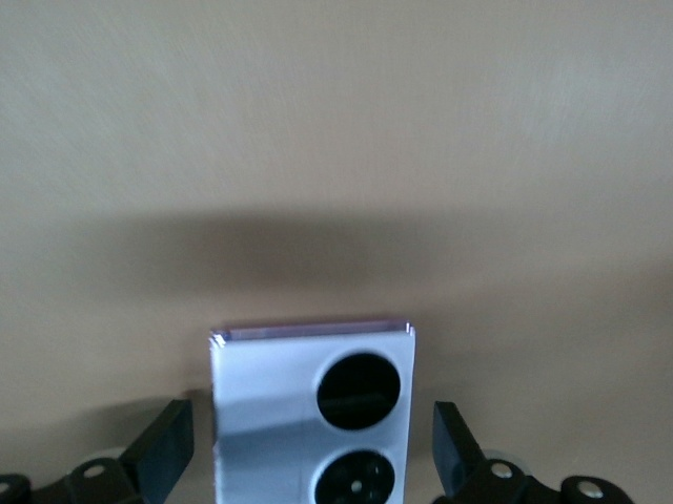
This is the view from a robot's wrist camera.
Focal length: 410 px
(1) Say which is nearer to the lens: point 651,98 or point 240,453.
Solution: Point 240,453, I think.
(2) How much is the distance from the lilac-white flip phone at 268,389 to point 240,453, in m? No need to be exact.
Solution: Straight line: 0.03 m.
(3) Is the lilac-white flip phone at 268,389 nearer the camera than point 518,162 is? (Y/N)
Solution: Y.
